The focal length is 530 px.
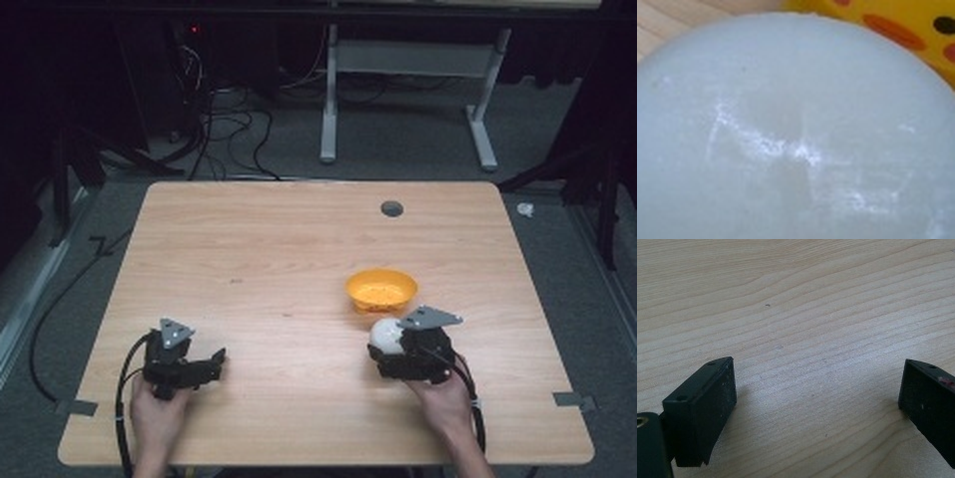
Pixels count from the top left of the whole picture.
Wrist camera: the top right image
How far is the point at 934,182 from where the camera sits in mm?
75

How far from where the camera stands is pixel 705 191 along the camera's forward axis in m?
0.069

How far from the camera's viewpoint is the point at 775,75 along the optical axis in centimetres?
7.7

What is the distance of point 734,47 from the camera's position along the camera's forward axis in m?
0.079

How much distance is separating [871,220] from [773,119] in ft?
0.062

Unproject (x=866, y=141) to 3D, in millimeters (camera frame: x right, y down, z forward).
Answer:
(10, 3, 74)

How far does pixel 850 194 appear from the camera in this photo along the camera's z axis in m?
0.071

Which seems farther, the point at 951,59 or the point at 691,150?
the point at 951,59

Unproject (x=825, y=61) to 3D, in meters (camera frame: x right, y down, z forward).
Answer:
(0.004, -0.009, 0.080)

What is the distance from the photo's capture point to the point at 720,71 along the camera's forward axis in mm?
77

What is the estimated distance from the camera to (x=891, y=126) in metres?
0.077

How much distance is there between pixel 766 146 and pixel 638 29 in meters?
0.124

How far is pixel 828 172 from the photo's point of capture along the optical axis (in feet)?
0.235

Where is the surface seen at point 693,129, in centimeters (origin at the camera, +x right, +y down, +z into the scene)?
(-1.4, 0.1, 7.2)

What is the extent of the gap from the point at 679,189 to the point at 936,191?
3.5cm

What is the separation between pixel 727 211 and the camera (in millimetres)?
68

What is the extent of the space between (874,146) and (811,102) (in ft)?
0.035
